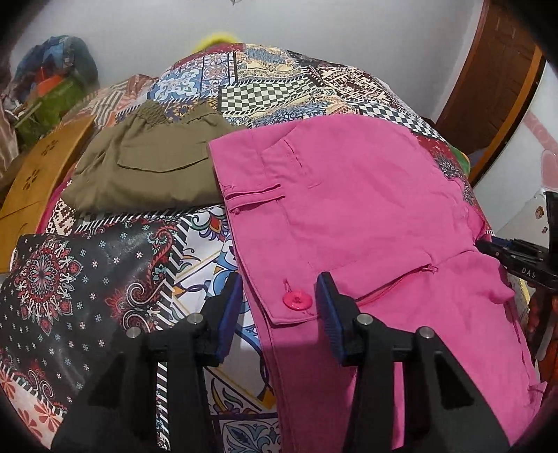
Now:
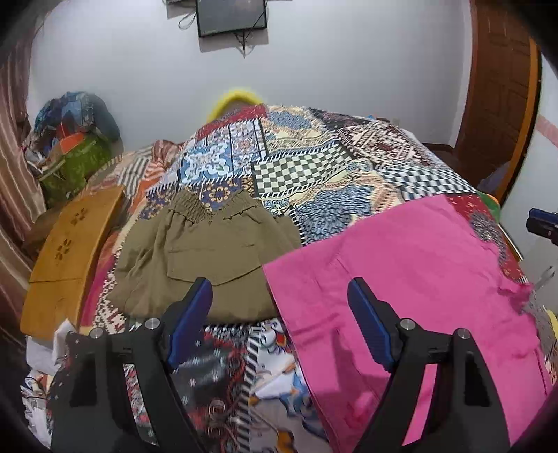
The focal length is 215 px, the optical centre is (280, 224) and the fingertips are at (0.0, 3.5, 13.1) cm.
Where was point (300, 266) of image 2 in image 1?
[246, 143]
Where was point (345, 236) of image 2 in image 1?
[295, 125]
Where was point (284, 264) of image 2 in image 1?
[230, 140]
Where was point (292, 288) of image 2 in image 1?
[235, 162]
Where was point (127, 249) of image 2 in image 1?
[87, 155]
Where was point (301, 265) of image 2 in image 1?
[247, 142]
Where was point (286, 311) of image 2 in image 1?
[224, 177]
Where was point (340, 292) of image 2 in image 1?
[284, 167]
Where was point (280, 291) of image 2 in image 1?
[222, 163]
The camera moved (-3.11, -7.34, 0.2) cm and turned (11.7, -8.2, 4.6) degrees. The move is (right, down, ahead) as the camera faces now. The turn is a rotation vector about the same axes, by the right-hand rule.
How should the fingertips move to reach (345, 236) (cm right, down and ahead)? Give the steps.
Same point in image 1: (295, 125)
Lens distortion: too large to triangulate
Depth ~ 21.7 cm
Right of the camera ~ 6.8 cm
Down from the camera ~ 1.2 cm
From the fingertips = (right, down, depth) - fingertips = (6.8, 1.2, 21.7) - (0.0, 3.5, 13.1) = (6.8, -2.3, 8.6) cm
Between the fingers? no
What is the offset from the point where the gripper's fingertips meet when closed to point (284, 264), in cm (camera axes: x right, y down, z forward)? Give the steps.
Same point in image 1: (230, 140)
Lens distortion: too large to triangulate
Depth ~ 20.2 cm
Right of the camera = (x - centre x) * depth / focal length = (284 - 280) * 20.2 / 215 = 0.4 cm
Down from the camera = (y - centre y) * depth / focal length = (264 - 224) * 20.2 / 215 = 3.8 cm
From the fingertips = (right, down, depth) - fingertips = (0.4, 3.8, 20.2) - (0.0, 3.5, 13.1) = (0.4, 0.3, 7.1) cm
Between the fingers? no
